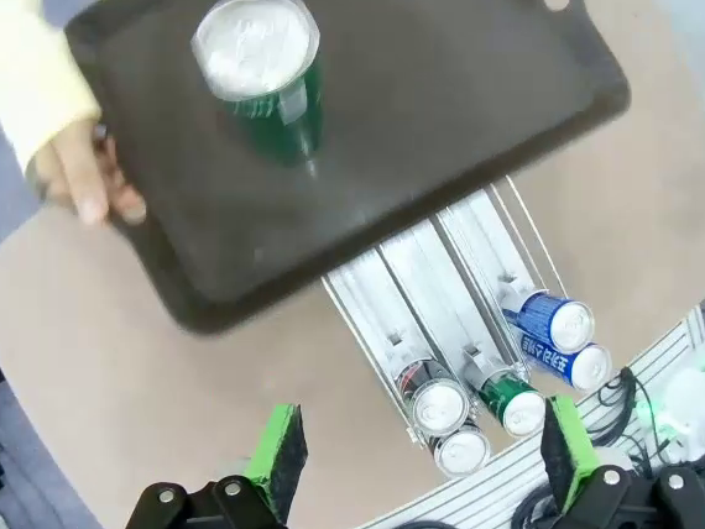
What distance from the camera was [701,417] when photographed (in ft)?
1.99

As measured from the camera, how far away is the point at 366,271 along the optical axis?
51.9cm

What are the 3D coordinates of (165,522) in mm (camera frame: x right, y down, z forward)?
(-44, 60, 87)

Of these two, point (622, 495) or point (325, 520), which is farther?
point (325, 520)

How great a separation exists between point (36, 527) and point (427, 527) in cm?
185.0

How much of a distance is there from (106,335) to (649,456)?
39.55 inches

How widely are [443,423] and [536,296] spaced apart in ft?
0.59

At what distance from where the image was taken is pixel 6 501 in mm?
1384

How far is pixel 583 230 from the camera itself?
1.776 feet

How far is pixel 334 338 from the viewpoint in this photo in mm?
532

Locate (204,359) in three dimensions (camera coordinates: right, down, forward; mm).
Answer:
(-182, 116, 524)

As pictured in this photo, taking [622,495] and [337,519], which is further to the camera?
[337,519]

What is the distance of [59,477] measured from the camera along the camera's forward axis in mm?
1402

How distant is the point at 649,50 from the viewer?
0.53 metres

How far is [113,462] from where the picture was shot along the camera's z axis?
20.70 inches

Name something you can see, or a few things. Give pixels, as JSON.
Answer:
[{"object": "tray", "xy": [454, 110]}, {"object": "green can", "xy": [260, 66]}]

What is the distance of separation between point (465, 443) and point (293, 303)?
0.827 feet

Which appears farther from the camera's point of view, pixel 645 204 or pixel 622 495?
pixel 645 204
